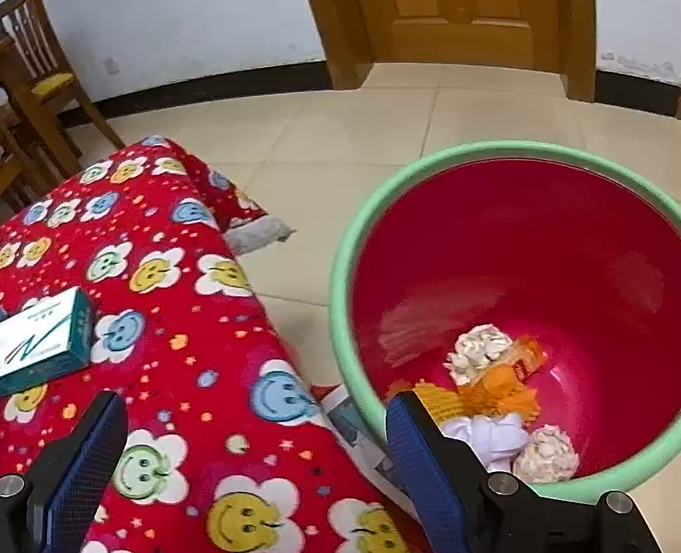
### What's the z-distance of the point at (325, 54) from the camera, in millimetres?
1444

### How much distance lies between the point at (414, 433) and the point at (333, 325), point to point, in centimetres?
14.1

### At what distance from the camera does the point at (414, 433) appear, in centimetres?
9.8

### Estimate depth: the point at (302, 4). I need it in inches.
52.1

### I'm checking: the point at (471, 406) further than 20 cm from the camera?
yes

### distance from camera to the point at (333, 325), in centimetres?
23.7

